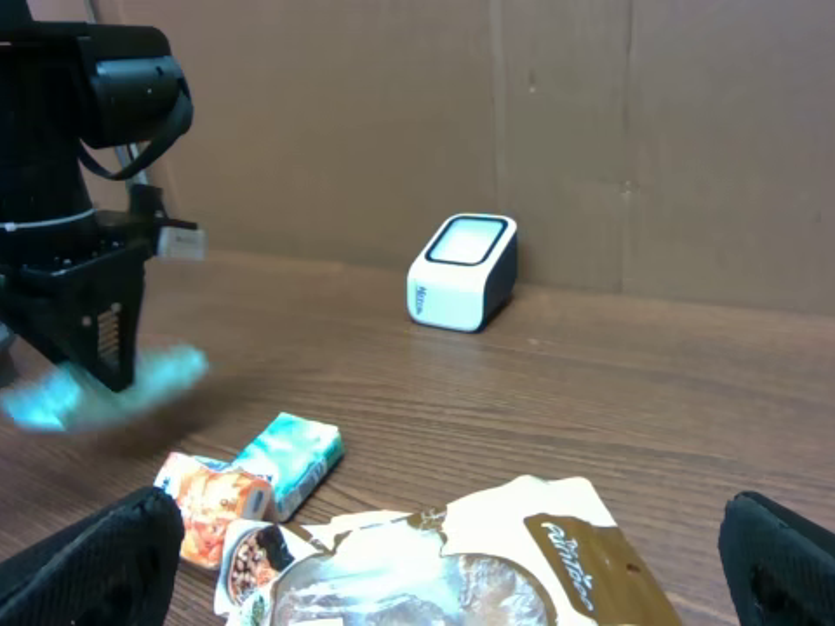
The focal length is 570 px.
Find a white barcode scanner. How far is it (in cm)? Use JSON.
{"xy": [461, 280], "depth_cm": 55.8}
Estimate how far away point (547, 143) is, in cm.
60.7
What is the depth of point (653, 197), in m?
0.578
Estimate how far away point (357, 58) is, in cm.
67.6
